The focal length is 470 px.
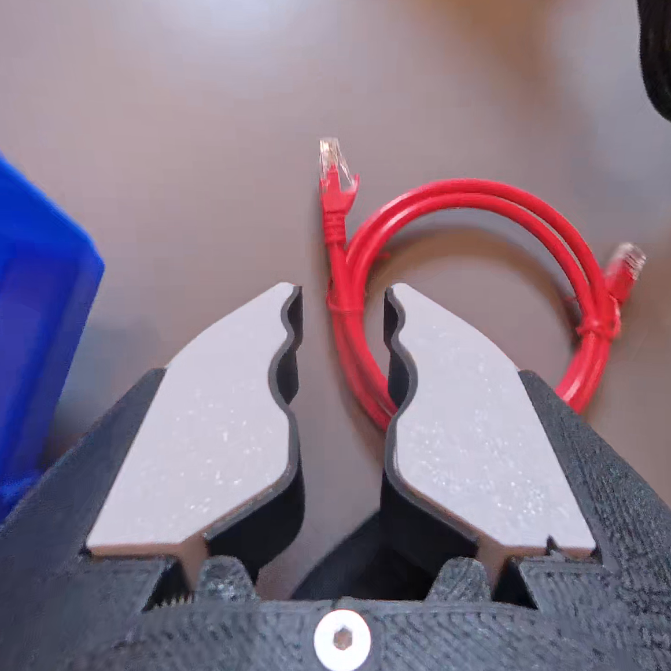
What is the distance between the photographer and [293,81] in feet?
0.632

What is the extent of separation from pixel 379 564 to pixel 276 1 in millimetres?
227

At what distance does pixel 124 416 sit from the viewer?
0.084 m

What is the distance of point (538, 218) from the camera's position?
0.659ft

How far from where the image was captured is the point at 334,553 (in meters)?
0.171

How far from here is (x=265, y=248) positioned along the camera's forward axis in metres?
0.183

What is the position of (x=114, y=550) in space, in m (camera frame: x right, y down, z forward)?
(-0.029, 0.028, 0.064)

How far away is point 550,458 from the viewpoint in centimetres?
7.6

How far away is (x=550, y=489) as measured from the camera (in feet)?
0.232

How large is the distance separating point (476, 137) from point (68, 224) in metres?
0.177

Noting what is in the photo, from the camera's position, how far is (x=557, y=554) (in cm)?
6.3

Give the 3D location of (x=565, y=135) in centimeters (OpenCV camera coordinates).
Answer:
(11.4, -10.0, 22.5)

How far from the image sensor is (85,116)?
0.171m

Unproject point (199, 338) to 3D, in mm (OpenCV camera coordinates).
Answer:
(-30, 0, 103)
